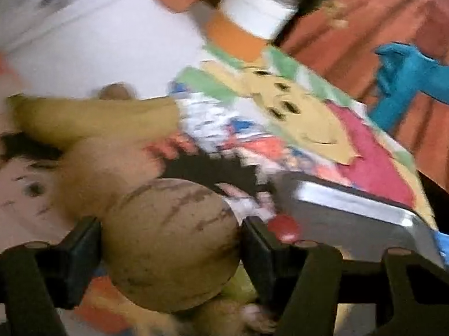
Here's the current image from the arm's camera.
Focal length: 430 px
### Moving the long banana which way, left or right, would make it more off-centre in the picture? Answer in JSON.
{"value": "left"}

### Going left to right through the image, is the tan round fruit at (171, 237) the first of the tan round fruit at (171, 237) and the long banana you would count? Answer in JSON.
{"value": "no"}

